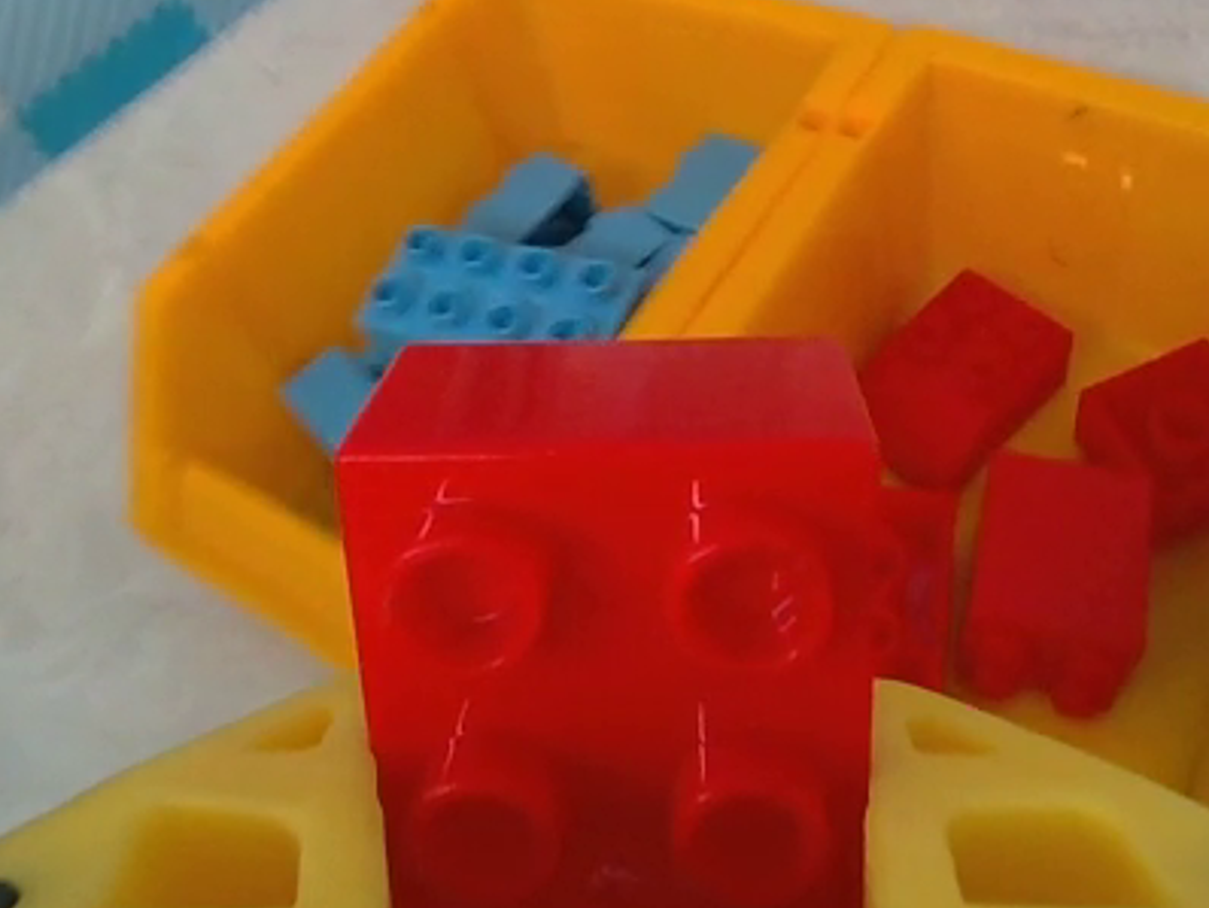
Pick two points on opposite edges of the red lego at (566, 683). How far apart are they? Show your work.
Physical size: about 3.0 cm
Edge pixels: (363, 683), (873, 683)
Size in the image = 873 - 363 = 510 px
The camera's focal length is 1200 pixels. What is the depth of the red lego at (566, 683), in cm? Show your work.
Distance from the camera = focal length * physical size / size in the image = 1200 * 3.0 / 510 = 7.1 cm
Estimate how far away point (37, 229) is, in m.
0.415
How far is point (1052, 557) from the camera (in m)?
0.232
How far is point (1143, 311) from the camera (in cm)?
27.4
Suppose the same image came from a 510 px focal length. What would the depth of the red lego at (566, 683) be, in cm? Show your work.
Distance from the camera = focal length * physical size / size in the image = 510 * 3.0 / 510 = 3.0 cm
